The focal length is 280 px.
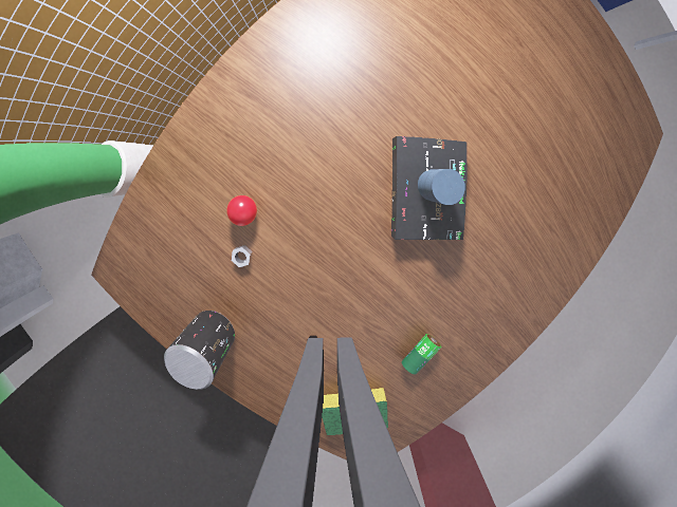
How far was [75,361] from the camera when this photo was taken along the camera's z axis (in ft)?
1.398

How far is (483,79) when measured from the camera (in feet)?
1.065

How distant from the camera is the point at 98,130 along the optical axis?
471mm

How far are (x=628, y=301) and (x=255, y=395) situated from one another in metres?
2.807

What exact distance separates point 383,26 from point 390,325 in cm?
44.3

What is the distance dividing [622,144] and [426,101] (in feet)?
1.520

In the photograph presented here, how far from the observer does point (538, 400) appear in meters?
1.672

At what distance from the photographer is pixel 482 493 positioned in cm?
111.7

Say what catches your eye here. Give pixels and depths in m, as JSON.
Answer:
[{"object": "nut", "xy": [238, 260], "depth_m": 0.381}, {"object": "box", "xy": [407, 195], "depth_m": 0.343}, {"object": "cylinder", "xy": [441, 186], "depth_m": 0.288}, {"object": "can", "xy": [200, 350], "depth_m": 0.315}, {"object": "ball", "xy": [241, 210], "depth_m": 0.332}, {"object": "battery", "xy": [421, 354], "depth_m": 0.403}]

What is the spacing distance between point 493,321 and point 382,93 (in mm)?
400

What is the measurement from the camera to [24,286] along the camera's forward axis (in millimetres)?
1138

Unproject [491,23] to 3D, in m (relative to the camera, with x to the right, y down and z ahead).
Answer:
(0.240, -0.361, 0.296)

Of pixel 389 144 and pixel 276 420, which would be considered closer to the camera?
pixel 389 144

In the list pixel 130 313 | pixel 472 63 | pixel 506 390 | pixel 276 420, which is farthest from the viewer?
pixel 506 390

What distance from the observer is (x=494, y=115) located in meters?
0.339

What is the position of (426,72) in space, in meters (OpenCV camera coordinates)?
(0.122, -0.250, 0.324)

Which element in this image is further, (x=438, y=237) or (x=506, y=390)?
(x=506, y=390)

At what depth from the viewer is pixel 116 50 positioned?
1.128ft
